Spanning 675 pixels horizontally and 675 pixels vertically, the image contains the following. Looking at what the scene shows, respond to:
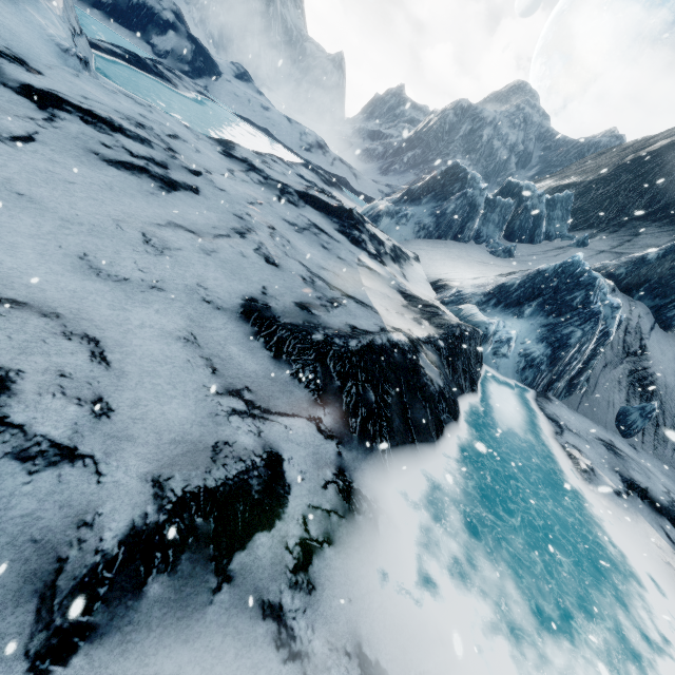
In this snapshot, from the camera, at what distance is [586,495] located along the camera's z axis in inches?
400

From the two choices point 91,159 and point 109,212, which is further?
point 91,159

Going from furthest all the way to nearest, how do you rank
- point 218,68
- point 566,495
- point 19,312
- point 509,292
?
point 218,68 → point 509,292 → point 566,495 → point 19,312

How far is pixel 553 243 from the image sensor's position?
30.9m

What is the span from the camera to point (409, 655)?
393cm

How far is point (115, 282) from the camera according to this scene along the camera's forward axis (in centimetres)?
559

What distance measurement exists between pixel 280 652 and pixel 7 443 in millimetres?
3161

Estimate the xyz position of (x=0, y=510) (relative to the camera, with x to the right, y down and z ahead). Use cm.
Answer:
(-273, 140, 273)

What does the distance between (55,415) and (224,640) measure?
270cm

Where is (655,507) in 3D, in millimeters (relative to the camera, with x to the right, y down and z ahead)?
(10703, 5733, 11359)

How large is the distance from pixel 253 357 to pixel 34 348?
3.06 metres

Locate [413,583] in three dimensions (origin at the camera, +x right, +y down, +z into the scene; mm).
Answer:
(1075, 3463, 4746)

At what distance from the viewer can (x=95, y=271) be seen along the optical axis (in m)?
5.52

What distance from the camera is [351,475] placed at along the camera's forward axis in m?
5.39

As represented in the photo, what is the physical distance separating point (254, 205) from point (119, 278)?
8.32 m

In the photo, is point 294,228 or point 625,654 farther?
point 294,228

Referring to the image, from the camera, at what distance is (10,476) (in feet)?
9.50

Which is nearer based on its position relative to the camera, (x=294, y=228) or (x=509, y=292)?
(x=294, y=228)

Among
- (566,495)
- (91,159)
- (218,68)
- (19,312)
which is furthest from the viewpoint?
(218,68)

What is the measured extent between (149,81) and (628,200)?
1665 inches

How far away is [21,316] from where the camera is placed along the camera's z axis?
409cm

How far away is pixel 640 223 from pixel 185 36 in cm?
5136

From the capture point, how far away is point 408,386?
795cm
